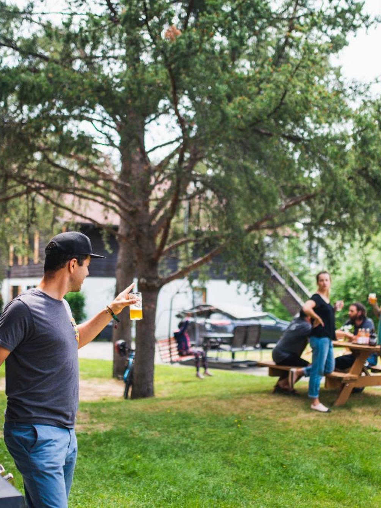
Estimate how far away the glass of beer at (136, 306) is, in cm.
392.2
